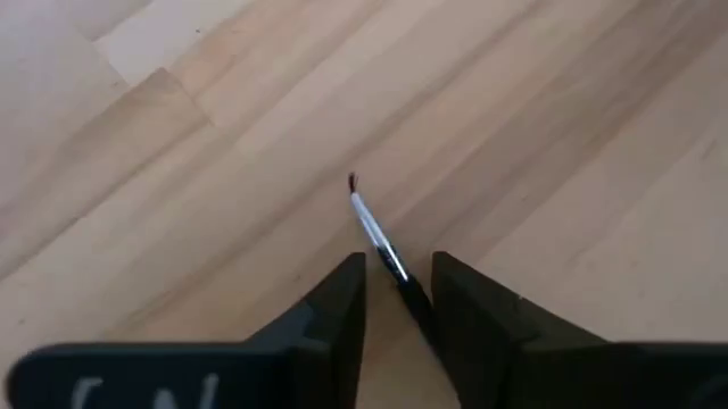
Could you tell me how far apart the spot at pixel (316, 277) and the spot at pixel (698, 266) really are? Tell me briefly. Around 11.2 cm, point to point.
Could you tell me how far apart the spot at pixel (689, 74) and the spot at pixel (428, 88) really are? Tell me briefly. Around 8.4 cm, point to point.
Could you tell me how far apart the spot at pixel (143, 255) and the spot at pixel (242, 200) really are? Tell me briefly. Around 3.2 cm, point to point.
